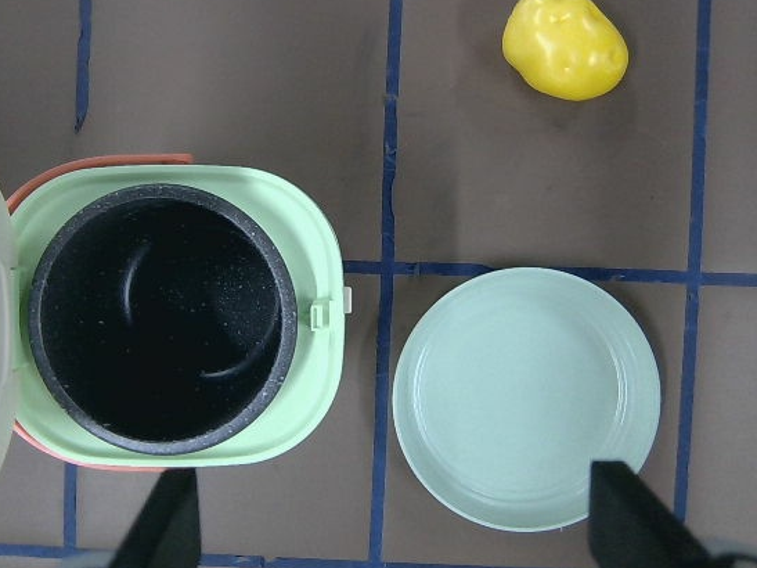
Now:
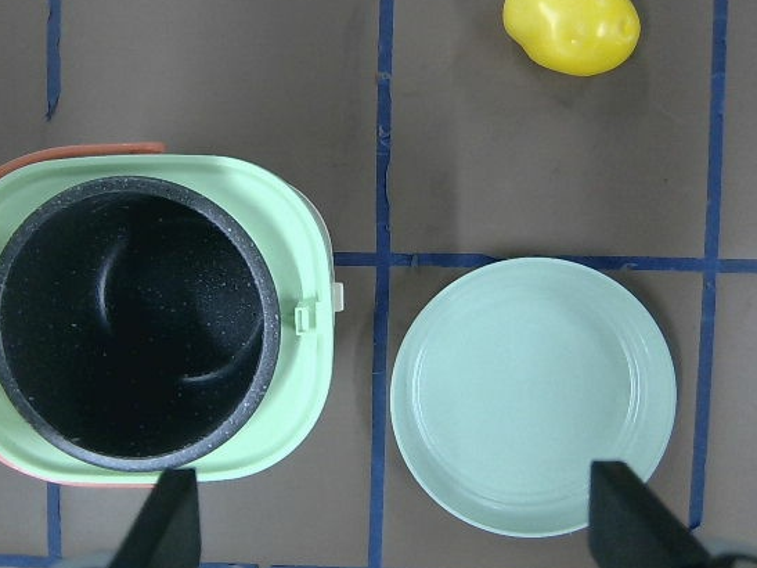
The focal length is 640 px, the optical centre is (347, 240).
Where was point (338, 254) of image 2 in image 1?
[346, 262]
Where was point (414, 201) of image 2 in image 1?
[417, 214]
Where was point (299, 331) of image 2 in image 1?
[314, 327]
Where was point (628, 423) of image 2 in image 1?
[616, 425]
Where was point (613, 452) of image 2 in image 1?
[603, 452]
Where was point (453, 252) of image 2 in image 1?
[453, 262]
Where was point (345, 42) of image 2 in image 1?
[355, 65]
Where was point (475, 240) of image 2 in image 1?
[474, 251]
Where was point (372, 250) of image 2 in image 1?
[377, 259]
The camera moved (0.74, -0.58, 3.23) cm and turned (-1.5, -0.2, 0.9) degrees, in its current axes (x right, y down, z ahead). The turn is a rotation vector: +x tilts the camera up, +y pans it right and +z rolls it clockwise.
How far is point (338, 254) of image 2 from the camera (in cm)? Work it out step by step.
Match in image 1: (346, 262)
Lens distortion: small
Corrected for the turn = (346, 262) rotated by (1.5, 0.2, -0.9) degrees = (348, 245)
Shift in x = 348 - 338 = 10 px
Pixels from centre = 348 - 347 = 1 px
Depth = (focal length * move right - pixels from centre * move ahead) / shift = (640 * 0.74 - 1 * 3.23) / 10 = (473.6 - 3.23) / 10 = 470.37 / 10 = 47.0 cm
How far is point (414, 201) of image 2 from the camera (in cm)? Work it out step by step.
Match in image 1: (417, 214)
Lens distortion: small
Corrected for the turn = (417, 214) rotated by (1.5, 0.2, -0.9) degrees = (419, 196)
Shift in x = 419 - 414 = 5 px, too small to triangulate
Estimated depth ~ 46.8 cm
